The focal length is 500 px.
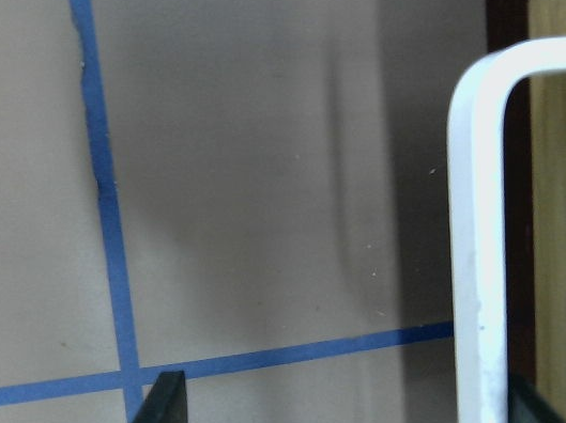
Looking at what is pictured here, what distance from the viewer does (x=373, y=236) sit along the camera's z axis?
0.928 ft

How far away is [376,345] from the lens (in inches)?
11.38

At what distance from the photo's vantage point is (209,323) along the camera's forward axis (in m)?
0.267

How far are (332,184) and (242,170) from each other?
50 mm

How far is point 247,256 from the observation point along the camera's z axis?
26.9cm

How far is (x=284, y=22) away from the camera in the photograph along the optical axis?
0.261 meters

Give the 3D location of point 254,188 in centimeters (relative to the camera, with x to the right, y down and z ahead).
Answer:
(-1.5, -1.2, 26.6)

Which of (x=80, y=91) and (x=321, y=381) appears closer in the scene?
(x=80, y=91)

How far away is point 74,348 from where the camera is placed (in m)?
0.255

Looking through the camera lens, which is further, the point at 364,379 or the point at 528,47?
the point at 364,379

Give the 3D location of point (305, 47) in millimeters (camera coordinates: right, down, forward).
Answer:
(12, -87, 265)

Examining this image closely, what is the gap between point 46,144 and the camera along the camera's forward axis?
0.800 ft

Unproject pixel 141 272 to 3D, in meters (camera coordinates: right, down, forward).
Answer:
(-0.074, 0.032, 0.258)

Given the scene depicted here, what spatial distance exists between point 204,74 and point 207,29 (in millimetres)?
22

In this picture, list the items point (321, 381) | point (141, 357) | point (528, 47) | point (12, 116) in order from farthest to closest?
point (321, 381) → point (141, 357) → point (12, 116) → point (528, 47)

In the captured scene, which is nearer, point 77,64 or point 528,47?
point 528,47

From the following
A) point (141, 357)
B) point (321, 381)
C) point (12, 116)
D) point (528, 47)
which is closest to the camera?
point (528, 47)

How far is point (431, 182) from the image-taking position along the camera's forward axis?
28.8cm

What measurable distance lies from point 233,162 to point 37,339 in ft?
0.441

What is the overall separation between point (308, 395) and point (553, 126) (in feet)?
0.636

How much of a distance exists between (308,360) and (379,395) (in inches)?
2.00

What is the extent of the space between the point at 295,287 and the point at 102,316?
0.339 ft

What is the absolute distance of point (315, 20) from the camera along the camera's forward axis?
0.869ft
